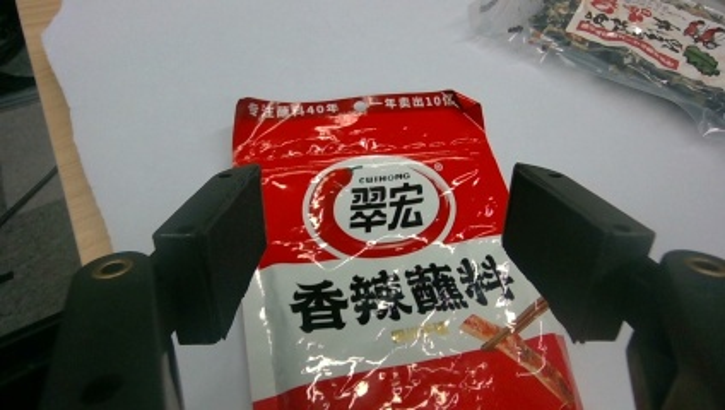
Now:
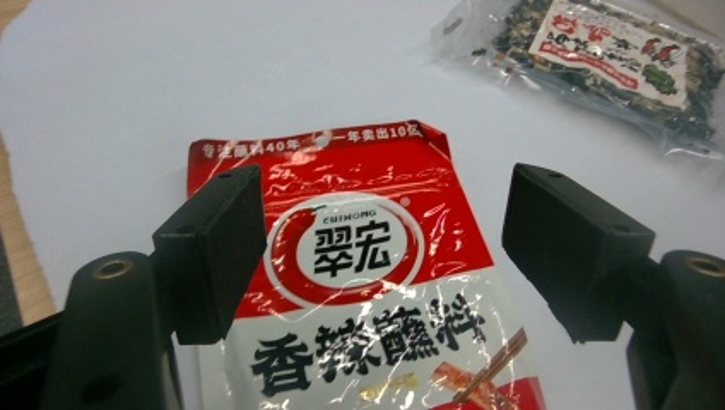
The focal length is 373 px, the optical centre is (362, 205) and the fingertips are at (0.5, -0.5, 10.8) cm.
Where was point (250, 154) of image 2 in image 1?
[290, 114]
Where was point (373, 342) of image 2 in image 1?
[405, 292]
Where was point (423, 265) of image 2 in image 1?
[453, 227]
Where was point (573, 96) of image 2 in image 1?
[610, 74]
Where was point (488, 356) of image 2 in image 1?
[515, 312]
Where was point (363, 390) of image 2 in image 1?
[395, 333]
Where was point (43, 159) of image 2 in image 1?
[99, 115]
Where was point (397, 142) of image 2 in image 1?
[432, 111]
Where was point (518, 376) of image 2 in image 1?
[546, 331]
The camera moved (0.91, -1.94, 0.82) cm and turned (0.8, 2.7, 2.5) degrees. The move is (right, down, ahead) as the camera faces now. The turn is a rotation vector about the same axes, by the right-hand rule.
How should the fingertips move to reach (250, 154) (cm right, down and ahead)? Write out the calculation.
Match in image 1: (290, 114)
Lens distortion: small
Without the rotation = (290, 114) rotated by (-0.8, -2.7, -2.5) degrees = (268, 122)
Parallax in y = 122 − 154 = -32 px
Pixels from centre = 122 − 205 = -83 px
Depth = (focal length × move down − pixels from centre × move ahead) ÷ parallax = (373 × (-1.94) − (-83) × 0.82) ÷ (-32) = (-723.62 − (-68.06)) ÷ (-32) = -655.56 ÷ (-32) = 20.5 cm
Right of the camera = (x − centre x) × depth ÷ focal length = (250 − 362) × 20.5 ÷ 373 = -6.2 cm
Down from the camera = (y − centre y) × depth ÷ focal length = (154 − 205) × 20.5 ÷ 373 = -2.8 cm
Offset = (right, down, depth) − fingertips = (-6.2, -2.8, 20.5) − (0.5, -0.5, 10.8) = (-6.7, -2.3, 9.7) cm
Between the fingers? no
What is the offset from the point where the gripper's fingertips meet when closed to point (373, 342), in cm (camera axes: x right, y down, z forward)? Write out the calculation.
Match in image 1: (405, 292)
Lens distortion: small
Without the rotation = (405, 292) rotated by (-0.8, -2.7, -2.5) degrees = (391, 296)
Parallax in y = 296 − 342 = -46 px
Pixels from centre = 296 − 205 = 91 px
Depth = (focal length × move down − pixels from centre × move ahead) ÷ parallax = (373 × (-1.94) − 91 × 0.82) ÷ (-46) = (-723.62 − 74.62) ÷ (-46) = -798.24 ÷ (-46) = 17.4 cm
Right of the camera = (x − centre x) × depth ÷ focal length = (373 − 362) × 17.4 ÷ 373 = 0.5 cm
Down from the camera = (y − centre y) × depth ÷ focal length = (342 − 205) × 17.4 ÷ 373 = 6.4 cm
Offset = (right, down, depth) − fingertips = (0.5, 6.4, 17.4) − (0.5, -0.5, 10.8) = (0.0, 6.9, 6.6) cm
Between the fingers? no
